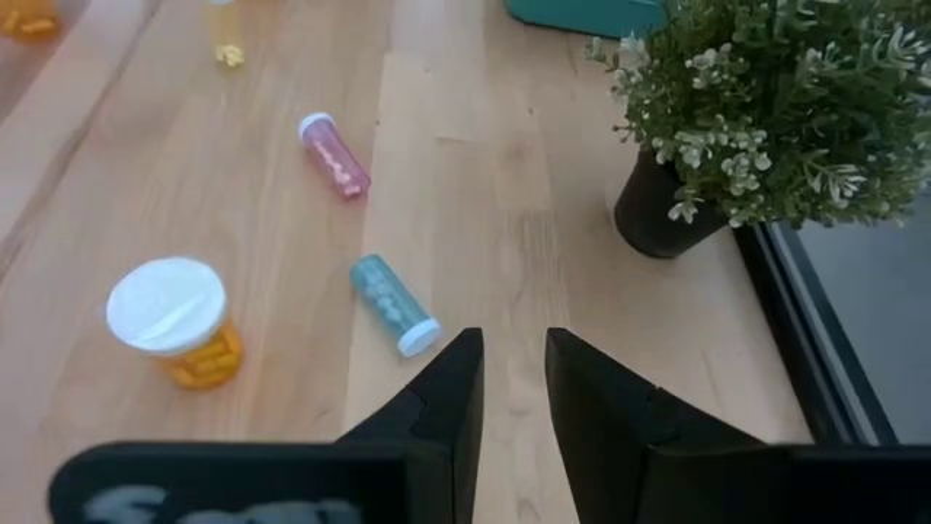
**If the lens is focused on the plant @ (774,89), should I tell the photographer to turn the focus nearer or farther to sharpen the pink bottle @ (338,162)? Format: JSON**
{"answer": "farther"}

**Would pulling the orange bottle @ (31,24) toward the plant @ (774,89) mean dragging it to the left in the image? Format: JSON**
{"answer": "no"}

**Would shifting the pink bottle @ (338,162) to the right, in the camera's view, reduce its clearance from the plant @ (774,89)? Format: JSON**
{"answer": "yes"}

**With y measured upward from the image's bottom edge, is the y of the orange bottle @ (31,24) greater than the y of the light blue bottle @ (415,328)? Format: JSON**
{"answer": "yes"}

**Which side edge of the image is the orange bottle @ (31,24) not close to, left or right? Format: JSON**
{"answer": "right"}

**Which would a tape measure from the camera show a bigger reading for, the orange bottle @ (31,24) or the plant @ (774,89)? Format: JSON**
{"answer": "the orange bottle"}

